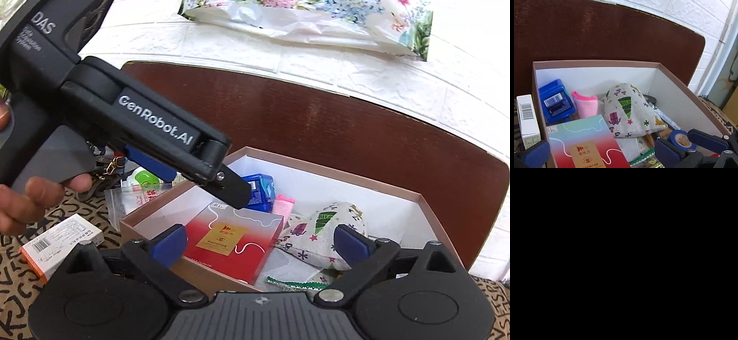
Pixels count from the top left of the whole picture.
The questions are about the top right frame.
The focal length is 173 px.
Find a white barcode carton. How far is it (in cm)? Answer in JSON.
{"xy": [528, 119], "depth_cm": 17.8}
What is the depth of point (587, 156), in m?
0.22
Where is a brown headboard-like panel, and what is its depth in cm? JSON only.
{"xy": [555, 40], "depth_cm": 27.8}
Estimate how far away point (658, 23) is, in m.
0.35
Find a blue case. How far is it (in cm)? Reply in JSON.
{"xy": [555, 103], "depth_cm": 27.7}
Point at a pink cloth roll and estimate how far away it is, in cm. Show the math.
Location: (585, 104)
Endpoints: (575, 105), (597, 99)
Apparent span = sqrt((597 - 575)**2 + (105 - 99)**2) = 23 px
Physical span ~ 4.1 cm
Depth = focal length * physical span / apparent span = 173 * 4.1 / 23 = 30.8 cm
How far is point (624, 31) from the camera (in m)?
0.33
